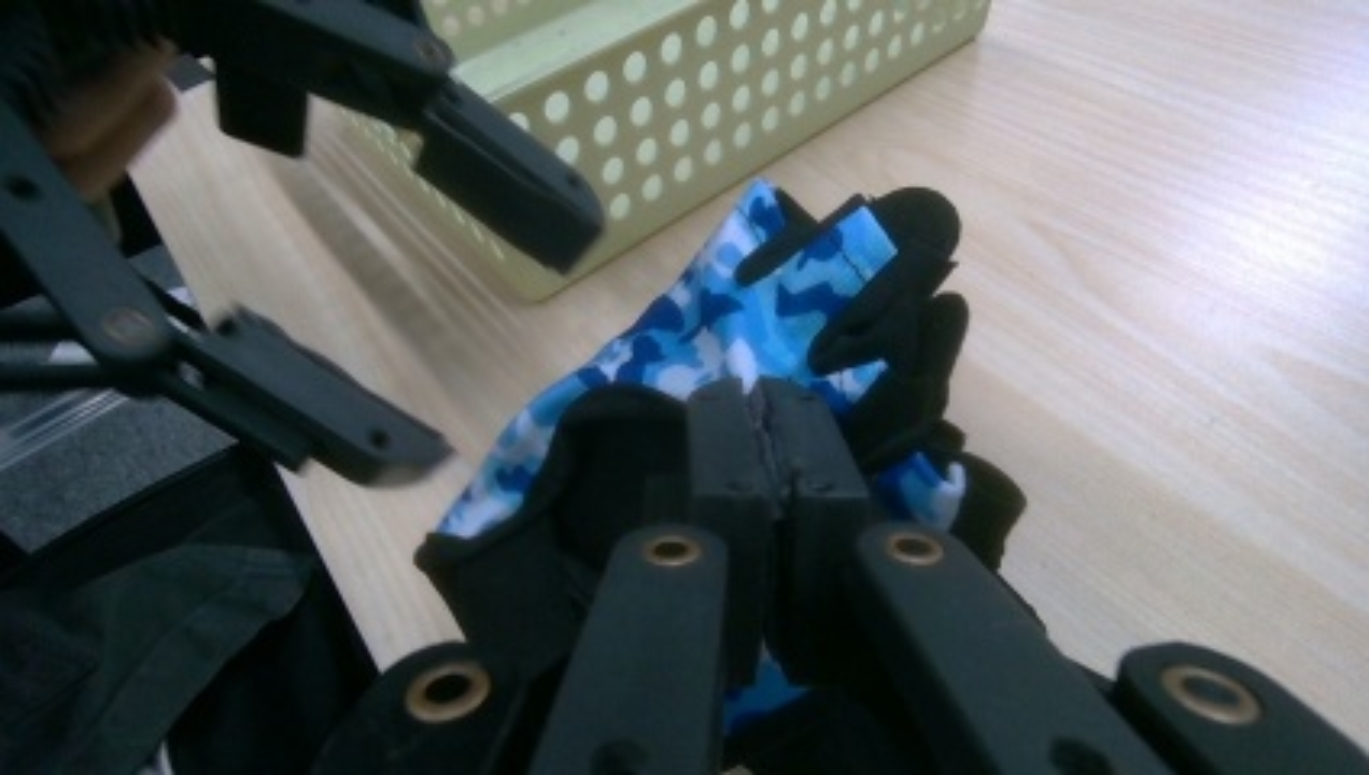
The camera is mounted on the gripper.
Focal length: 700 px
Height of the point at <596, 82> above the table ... 7.3 centimetres.
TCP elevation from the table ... 8.8 centimetres.
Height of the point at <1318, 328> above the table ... 0.0 centimetres.
